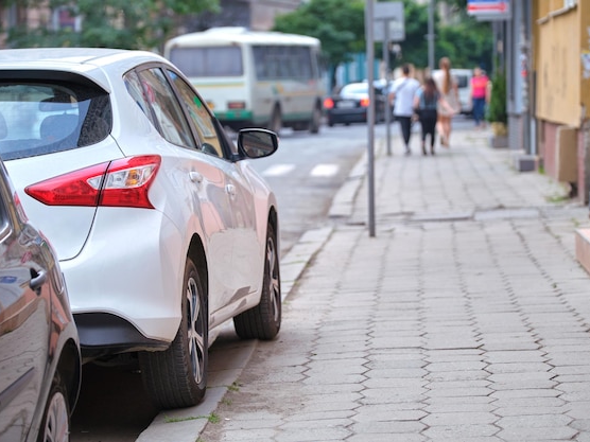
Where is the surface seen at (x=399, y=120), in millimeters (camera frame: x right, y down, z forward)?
(2065, -1992, 27753)

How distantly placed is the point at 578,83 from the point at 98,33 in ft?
68.9

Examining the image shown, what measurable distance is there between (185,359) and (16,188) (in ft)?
3.25

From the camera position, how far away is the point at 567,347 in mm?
7084

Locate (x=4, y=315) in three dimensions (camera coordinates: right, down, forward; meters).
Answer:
(-0.76, 0.25, 3.67)

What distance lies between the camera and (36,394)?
393 cm

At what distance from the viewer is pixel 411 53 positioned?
7613 cm

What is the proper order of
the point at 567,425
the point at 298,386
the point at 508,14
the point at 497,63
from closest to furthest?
the point at 567,425 → the point at 298,386 → the point at 508,14 → the point at 497,63

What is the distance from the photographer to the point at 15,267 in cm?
393

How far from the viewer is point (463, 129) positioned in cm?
4088

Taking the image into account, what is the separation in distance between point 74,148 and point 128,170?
22 centimetres

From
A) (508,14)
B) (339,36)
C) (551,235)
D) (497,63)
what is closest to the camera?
(551,235)

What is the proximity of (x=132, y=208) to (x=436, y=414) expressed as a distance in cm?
147

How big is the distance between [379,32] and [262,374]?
789 inches

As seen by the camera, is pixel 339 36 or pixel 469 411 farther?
pixel 339 36

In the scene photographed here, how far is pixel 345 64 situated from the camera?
243ft

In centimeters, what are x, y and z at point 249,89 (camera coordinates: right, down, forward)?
(-118, -344, 3669)

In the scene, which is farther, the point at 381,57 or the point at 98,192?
the point at 381,57

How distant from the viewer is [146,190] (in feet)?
17.7

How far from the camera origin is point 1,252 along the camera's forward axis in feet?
12.7

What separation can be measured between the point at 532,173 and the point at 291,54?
21.4 meters

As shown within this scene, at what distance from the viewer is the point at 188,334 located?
578 centimetres

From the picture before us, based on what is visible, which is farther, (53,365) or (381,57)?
(381,57)
